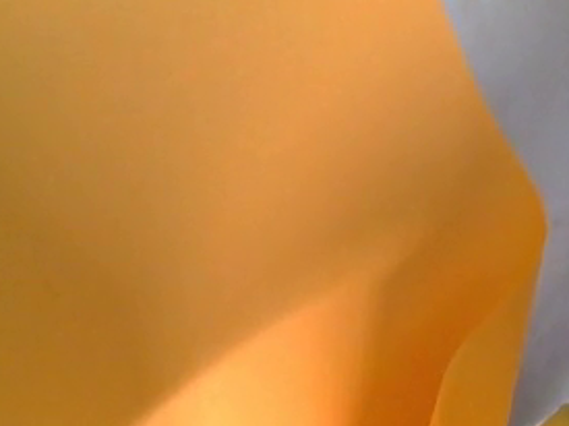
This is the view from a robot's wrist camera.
Query: camera to the spot at pixel 524,356 distance pls
Use cm.
Result: 16.0 cm
Query: camera to the spot at pixel 17,185 distance pls
Use cm.
Result: 9.5 cm
Query: camera to the spot at pixel 278,327 distance pls
Use cm.
Result: 12.0 cm
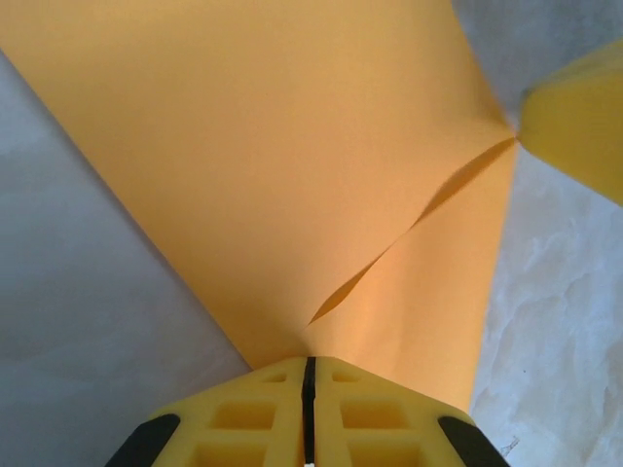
Query: camera to the spot at pixel 558,353 distance pls
Use cm.
Result: 15.0 cm
Query: camera to the spot at pixel 424,156 distance pls
Use cm.
Result: 10.6 cm
Query: camera to the spot at pixel 347,149 distance pls
Use cm.
Result: 9.4 cm
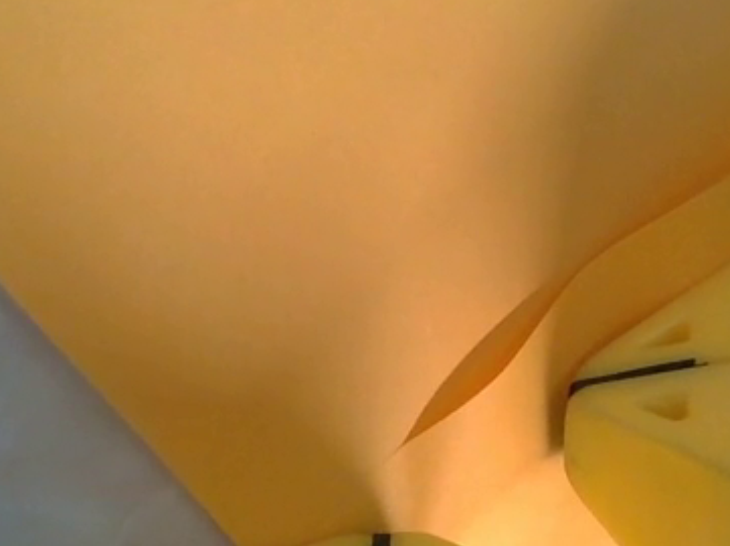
Query: camera to the spot at pixel 67,460 distance pls
Use cm.
Result: 7.2 cm
Query: camera to the spot at pixel 443,166 distance pls
Use cm.
Result: 8.9 cm
Query: camera to the spot at pixel 704,229 distance pls
Use cm.
Result: 11.4 cm
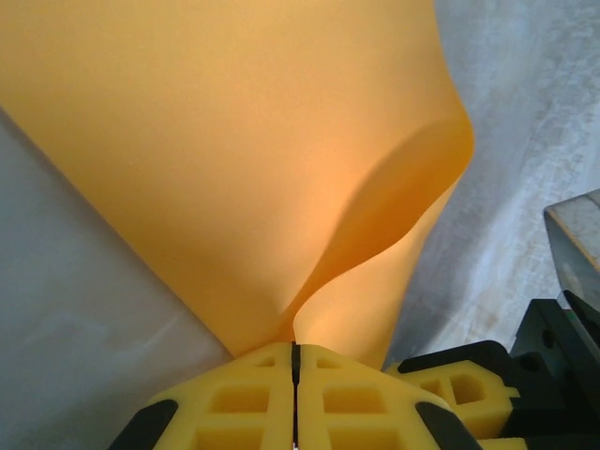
Query: camera to the spot at pixel 29,435 distance pls
Use cm.
Result: 6.1 cm
Query: camera to the spot at pixel 569,408 distance pls
Use cm.
Result: 11.6 cm
Query: camera to the spot at pixel 178,142 distance pls
Use cm.
Result: 6.4 cm
